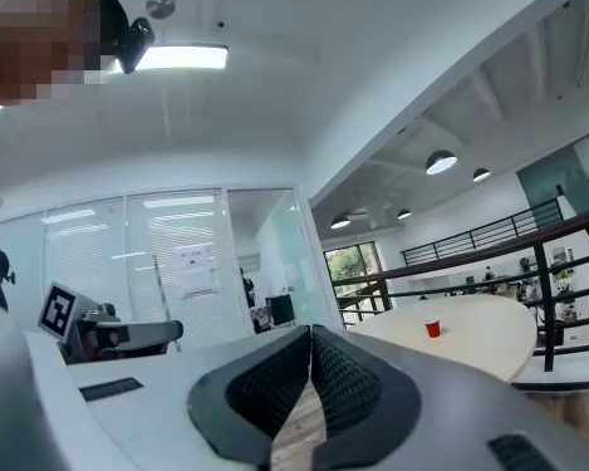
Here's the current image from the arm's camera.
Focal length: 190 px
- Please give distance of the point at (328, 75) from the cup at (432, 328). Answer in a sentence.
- The cup at (432, 328) lies at a distance from the point at (328, 75) of about 2.68 m.
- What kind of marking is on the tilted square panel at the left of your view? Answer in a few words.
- A black-and-white square marker pattern
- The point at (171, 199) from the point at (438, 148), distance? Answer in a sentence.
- In the real scene, the point at (171, 199) and the point at (438, 148) are separated by 6.20 m, point to point.
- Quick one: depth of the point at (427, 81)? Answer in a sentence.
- The distance from the camera to the point at (427, 81) is 0.92 m.
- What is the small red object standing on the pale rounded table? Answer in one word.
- Cup
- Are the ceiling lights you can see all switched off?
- No, they're lit.
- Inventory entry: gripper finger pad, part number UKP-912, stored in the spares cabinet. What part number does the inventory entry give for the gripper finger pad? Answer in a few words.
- UKP-912
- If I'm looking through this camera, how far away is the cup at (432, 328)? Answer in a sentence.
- By my estimate, the cup at (432, 328) is 0.63 m from the camera.
